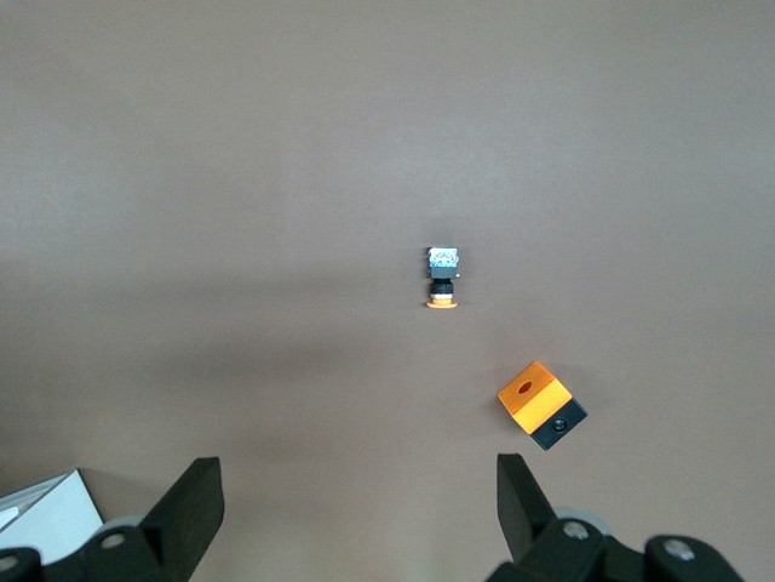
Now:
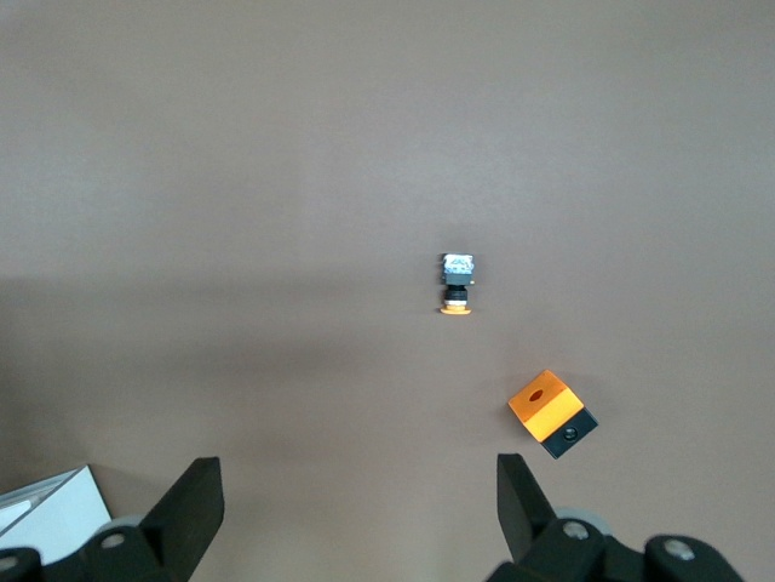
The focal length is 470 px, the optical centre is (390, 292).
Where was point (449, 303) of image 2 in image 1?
[435, 297]
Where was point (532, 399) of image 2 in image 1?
[521, 391]
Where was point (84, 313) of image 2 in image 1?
[68, 317]
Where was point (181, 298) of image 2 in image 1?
[165, 299]
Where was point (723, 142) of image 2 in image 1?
[707, 127]
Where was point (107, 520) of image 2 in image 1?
[100, 524]
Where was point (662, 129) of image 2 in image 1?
[646, 115]
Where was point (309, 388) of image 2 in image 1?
[297, 386]
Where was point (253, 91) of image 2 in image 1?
[231, 88]
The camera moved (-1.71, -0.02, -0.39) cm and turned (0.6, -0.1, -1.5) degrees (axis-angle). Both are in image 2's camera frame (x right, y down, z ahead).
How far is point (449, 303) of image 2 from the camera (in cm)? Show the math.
In image 1: (435, 297)
Lens distortion: small
Corrected for the turn = (435, 297) rotated by (-0.6, 0.1, 1.5) degrees = (436, 303)
Disparity in x = 436 - 449 = -13 px
Pixels from centre = 436 - 390 = 46 px
Depth = (focal length * move right - pixels from centre * move ahead) / disparity = (470 * (-1.71) - 46 * (-0.39)) / (-13) = (-803.7 - (-17.94)) / (-13) = -785.76 / (-13) = 60.4 cm
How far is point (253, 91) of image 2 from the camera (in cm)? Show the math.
In image 1: (231, 88)
Lens distortion: small
Corrected for the turn = (231, 88) rotated by (-0.6, 0.1, 1.5) degrees = (238, 90)
Disparity in x = 238 - 253 = -15 px
Pixels from centre = 238 - 390 = -152 px
Depth = (focal length * move right - pixels from centre * move ahead) / disparity = (470 * (-1.71) - (-152) * (-0.39)) / (-15) = (-803.7 - 59.28) / (-15) = -862.98 / (-15) = 57.5 cm
